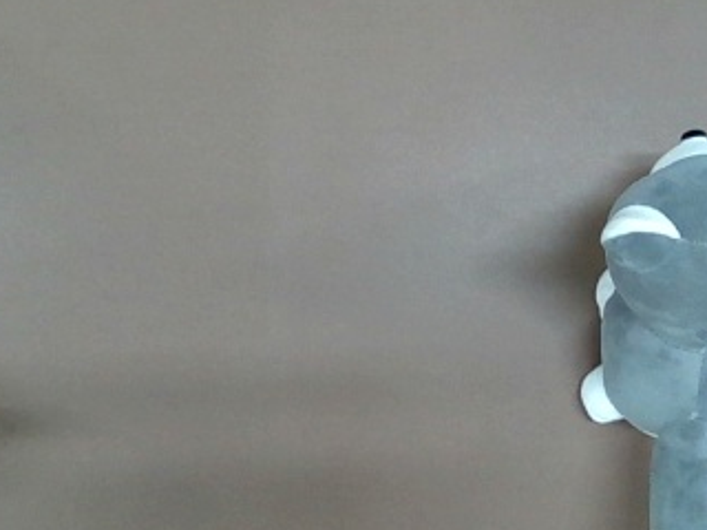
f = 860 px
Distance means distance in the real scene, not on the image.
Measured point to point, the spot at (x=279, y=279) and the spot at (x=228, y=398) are 9.5 cm apart.
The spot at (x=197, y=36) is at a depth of 63.3 cm.
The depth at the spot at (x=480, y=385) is 60.9 cm.
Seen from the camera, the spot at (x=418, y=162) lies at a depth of 61.4 cm.
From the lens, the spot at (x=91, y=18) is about 64.2 cm away.
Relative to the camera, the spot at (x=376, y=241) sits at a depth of 61.8 cm.
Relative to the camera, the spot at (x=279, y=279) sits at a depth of 62.6 cm.
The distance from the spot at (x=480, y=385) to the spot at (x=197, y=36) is 32.3 cm.
